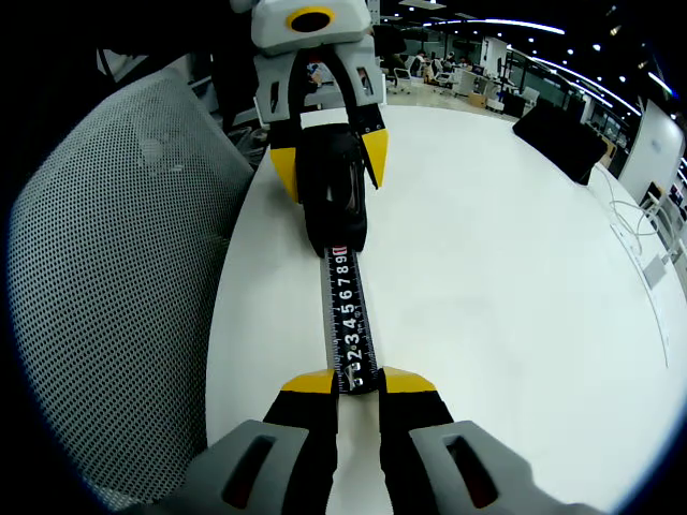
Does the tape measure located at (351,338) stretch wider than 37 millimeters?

No.

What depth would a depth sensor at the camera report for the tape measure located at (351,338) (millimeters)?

Around 129 millimeters.

